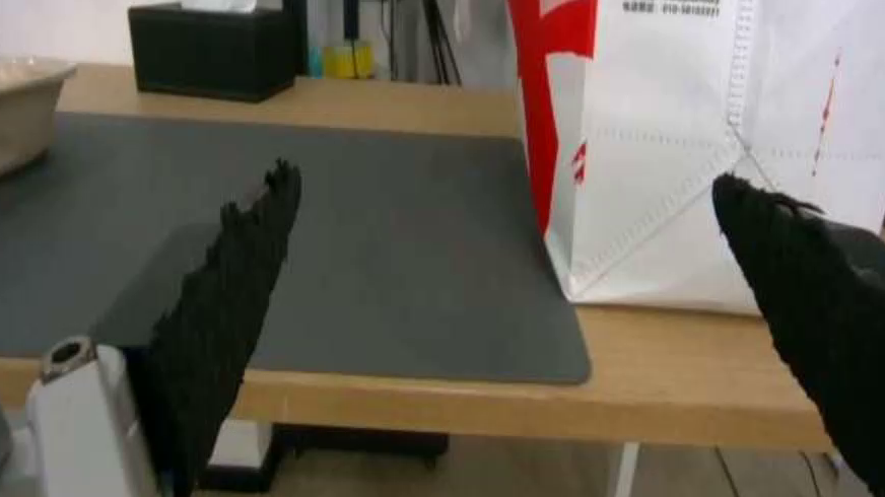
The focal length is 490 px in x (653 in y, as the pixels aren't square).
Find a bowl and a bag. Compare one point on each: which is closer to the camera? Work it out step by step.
Bowl: pixel (2, 109), depth ≈ 45.1 cm
Bag: pixel (647, 124), depth ≈ 32.4 cm
Comparison: 32.4 < 45.1
Closer: bag
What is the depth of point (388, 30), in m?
2.089
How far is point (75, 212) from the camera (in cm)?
43.4
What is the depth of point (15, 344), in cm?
30.3
